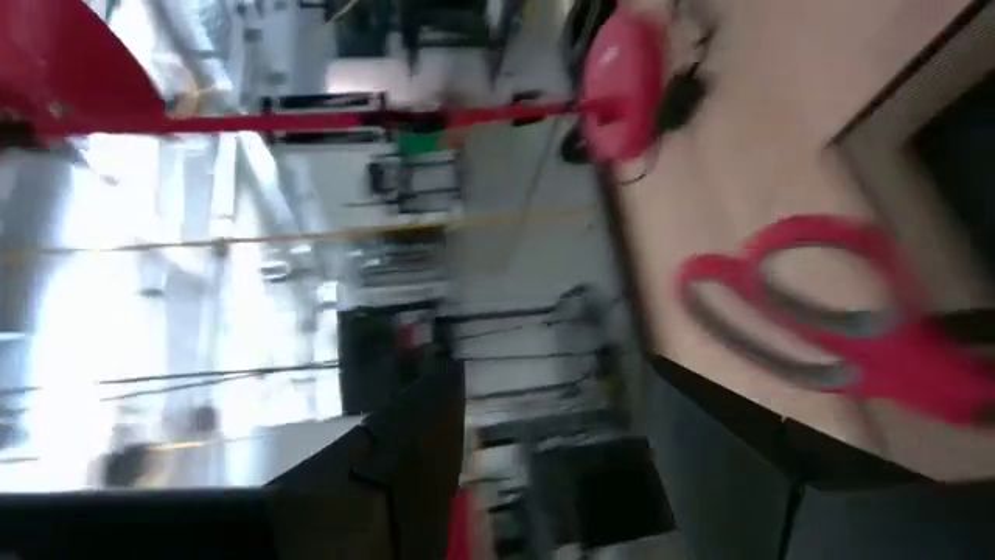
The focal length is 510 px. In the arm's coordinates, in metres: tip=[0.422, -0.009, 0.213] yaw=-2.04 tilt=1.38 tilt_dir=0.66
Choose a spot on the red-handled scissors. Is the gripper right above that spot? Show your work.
Red-handled scissors: pixel (907, 364)
Going straight down, the gripper lands: right of the image
Gap right in the image: about -0.020 m
Gap up in the image: about -0.002 m
Image right, in the arm's axes = (cos(yaw), sin(yaw)) = (cos(-2.04), sin(-2.04)) = (-0.452, -0.892)
Image up, in the arm's axes = (-sin(yaw), cos(yaw)) = (0.892, -0.452)
Move = gap right * image right + gap up * image up = -0.020 * (-0.452, -0.892) + (-0.002) * (0.892, -0.452) = (0.007, 0.019) m
Goal = tip + move = (0.422, -0.009) + (0.007, 0.019) = (0.429, 0.010) m
Distance to move = sqrt(0.007^2 + 0.019^2) = 0.02025 m
Lined up (within 0.02 m)? 0.02025 >= 0.02, so no
